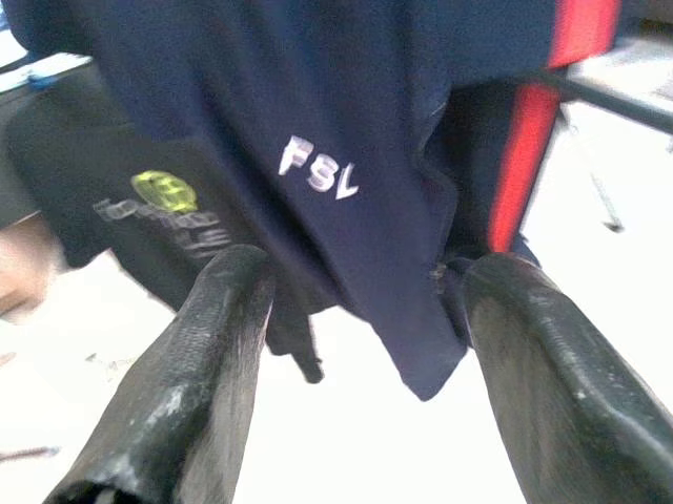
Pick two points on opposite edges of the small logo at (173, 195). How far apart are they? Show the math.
True size ≈ 8.4 cm
Opposite edges: (135, 176), (197, 207)
Size in pixels = √((197 - 135)² + (207 - 176)²) = 69 px
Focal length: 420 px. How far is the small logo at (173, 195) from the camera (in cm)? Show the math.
Depth = focal length · true size / size in pixels = 420 · 8.4 / 69 = 51.1 cm
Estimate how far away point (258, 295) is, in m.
0.084
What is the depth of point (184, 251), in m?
0.601
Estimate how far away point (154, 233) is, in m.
0.595
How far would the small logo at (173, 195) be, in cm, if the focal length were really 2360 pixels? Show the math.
Depth = focal length · true size / size in pixels = 2360 · 8.4 / 69 = 287.3 cm
